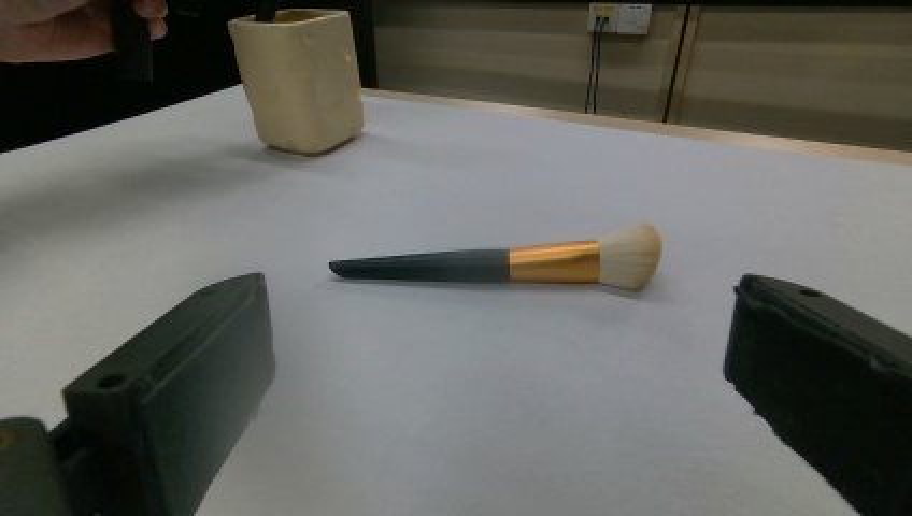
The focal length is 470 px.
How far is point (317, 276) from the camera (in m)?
0.26
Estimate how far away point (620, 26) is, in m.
1.33
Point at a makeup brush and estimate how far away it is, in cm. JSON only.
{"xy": [611, 261], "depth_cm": 23.5}
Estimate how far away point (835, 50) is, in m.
1.18
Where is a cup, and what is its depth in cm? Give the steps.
Location: (295, 56)
Edges: (247, 92), (357, 72)
Span in pixels = sqrt((357 - 247)^2 + (92 - 72)^2) = 112 px
Actual span: about 9.5 cm
Depth = focal length * actual span / span in pixels = 470 * 9.5 / 112 = 39.9 cm
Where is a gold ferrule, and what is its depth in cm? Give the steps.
Location: (551, 263)
Edges: (510, 262), (599, 262)
Span in pixels = 599 - 510 = 89 px
Actual span: about 4.5 cm
Depth = focal length * actual span / span in pixels = 470 * 4.5 / 89 = 23.8 cm
